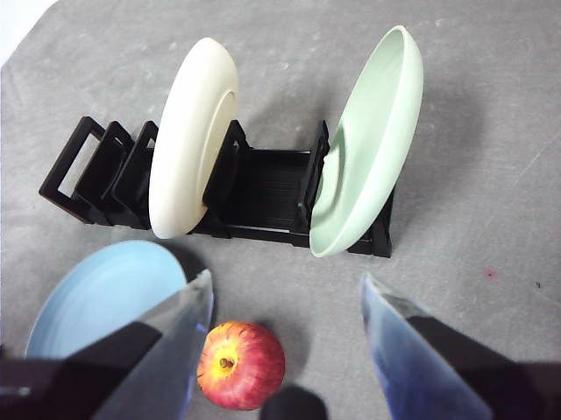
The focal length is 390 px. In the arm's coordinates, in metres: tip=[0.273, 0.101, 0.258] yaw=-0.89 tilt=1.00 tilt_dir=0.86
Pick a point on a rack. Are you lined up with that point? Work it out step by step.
Rack: at (263, 188)
Going straight down, the gripper lands at: (362, 402)
Error right in the picture ~ -0.091 m
Error up in the picture ~ 0.228 m
Picture right, in the arm's axes = (cos(yaw), sin(yaw)) = (cos(-0.89), sin(-0.89)) = (0.629, -0.777)
Picture up, in the arm's axes = (-sin(yaw), cos(yaw)) = (0.777, 0.629)
Move = error right * picture right + error up * picture up = -0.091 * (0.629, -0.777) + 0.228 * (0.777, 0.629) = (0.120, 0.214) m
Goal = tip + move = (0.273, 0.101) + (0.120, 0.214) = (0.393, 0.315) m
Distance to move = sqrt(0.120**2 + 0.214**2) = 0.245 m
Lined up (within 0.02 m)? 0.245 >= 0.02, so no
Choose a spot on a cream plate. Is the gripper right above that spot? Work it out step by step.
Cream plate: at (193, 136)
Going straight down, the gripper lands at: (362, 402)
Error right in the picture ~ -0.098 m
Error up in the picture ~ 0.168 m
Picture right, in the arm's axes = (cos(yaw), sin(yaw)) = (cos(-0.89), sin(-0.89)) = (0.629, -0.777)
Picture up, in the arm's axes = (-sin(yaw), cos(yaw)) = (0.777, 0.629)
Move = error right * picture right + error up * picture up = -0.098 * (0.629, -0.777) + 0.168 * (0.777, 0.629) = (0.069, 0.182) m
Goal = tip + move = (0.273, 0.101) + (0.069, 0.182) = (0.342, 0.283) m
Distance to move = sqrt(0.069**2 + 0.182**2) = 0.195 m
Lined up (within 0.02 m)? 0.195 >= 0.02, so no
